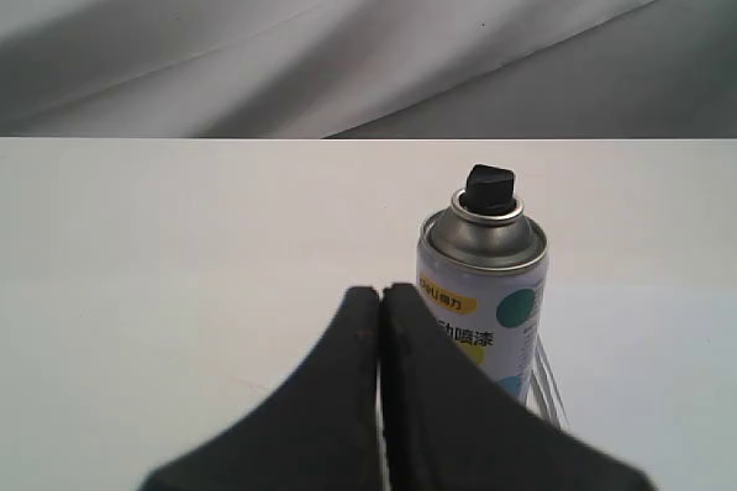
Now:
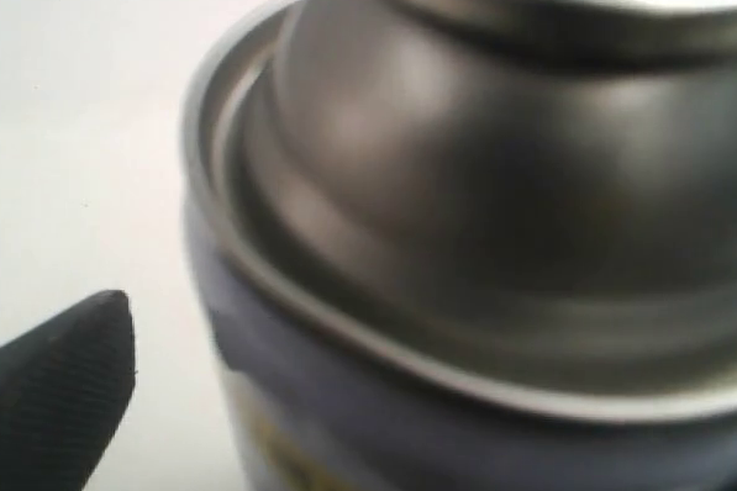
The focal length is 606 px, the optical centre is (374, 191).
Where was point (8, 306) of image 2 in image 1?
[265, 345]
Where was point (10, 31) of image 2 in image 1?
[221, 219]
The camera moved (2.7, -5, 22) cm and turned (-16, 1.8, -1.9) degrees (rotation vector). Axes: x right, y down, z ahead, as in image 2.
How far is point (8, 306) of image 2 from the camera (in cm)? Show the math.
Match in image 1: (265, 345)
Lens distortion: small
Corrected for the turn = (265, 345) rotated by (16, -1.8, 1.9) degrees = (246, 169)
Shift in x = 246 - 8 = 238 px
Pixels from centre = 246 - 374 = -128 px
Depth = (focal length × move right - pixels from centre × move ahead) / shift = (606 × 2.7 - (-128) × 22) / 238 = (1636.2 - (-2816)) / 238 = 4452.2 / 238 = 18.7 cm
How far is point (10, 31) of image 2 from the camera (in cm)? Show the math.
Match in image 1: (221, 219)
Lens distortion: small
Corrected for the turn = (221, 219) rotated by (16, -1.8, 1.9) degrees = (198, 41)
Shift in x = 198 - 10 = 188 px
Pixels from centre = 198 - 374 = -176 px
Depth = (focal length × move right - pixels from centre × move ahead) / shift = (606 × 2.7 - (-176) × 22) / 188 = (1636.2 - (-3872)) / 188 = 5508.2 / 188 = 29.3 cm
